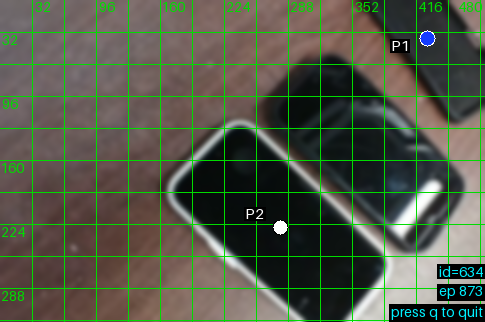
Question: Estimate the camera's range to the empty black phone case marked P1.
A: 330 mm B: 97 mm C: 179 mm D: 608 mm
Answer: A: 330 mm

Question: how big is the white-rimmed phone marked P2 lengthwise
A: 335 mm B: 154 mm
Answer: B: 154 mm

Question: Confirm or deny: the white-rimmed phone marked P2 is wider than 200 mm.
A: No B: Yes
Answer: A: No

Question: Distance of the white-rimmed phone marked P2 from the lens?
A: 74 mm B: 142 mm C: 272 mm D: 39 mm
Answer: C: 272 mm

